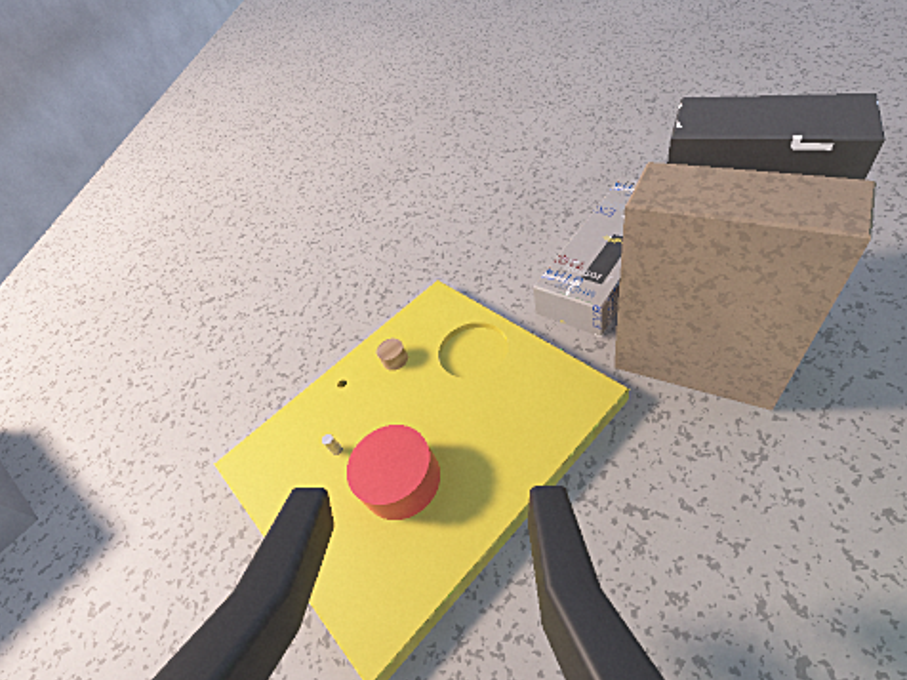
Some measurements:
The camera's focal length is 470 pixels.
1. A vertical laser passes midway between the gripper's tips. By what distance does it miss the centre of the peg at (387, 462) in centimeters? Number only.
4.0
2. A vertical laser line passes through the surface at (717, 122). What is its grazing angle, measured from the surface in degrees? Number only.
90
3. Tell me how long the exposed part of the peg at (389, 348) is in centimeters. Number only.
0.8
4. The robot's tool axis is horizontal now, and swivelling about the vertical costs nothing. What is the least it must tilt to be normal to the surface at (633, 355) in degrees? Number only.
0
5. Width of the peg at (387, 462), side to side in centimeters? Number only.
2.9
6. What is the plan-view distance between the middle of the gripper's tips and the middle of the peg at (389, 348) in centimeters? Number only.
9.4
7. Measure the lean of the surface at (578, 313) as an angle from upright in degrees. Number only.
1
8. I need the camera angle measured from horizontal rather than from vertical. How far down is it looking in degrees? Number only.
47
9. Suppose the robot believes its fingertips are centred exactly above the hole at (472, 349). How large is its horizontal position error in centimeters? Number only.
8.8
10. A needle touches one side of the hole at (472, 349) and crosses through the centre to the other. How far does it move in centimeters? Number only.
3.1
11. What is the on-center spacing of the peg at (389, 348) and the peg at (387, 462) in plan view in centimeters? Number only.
5.8
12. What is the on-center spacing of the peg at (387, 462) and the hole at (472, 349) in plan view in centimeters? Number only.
6.3
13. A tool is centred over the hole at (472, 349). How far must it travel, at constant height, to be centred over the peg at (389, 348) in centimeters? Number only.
3.5
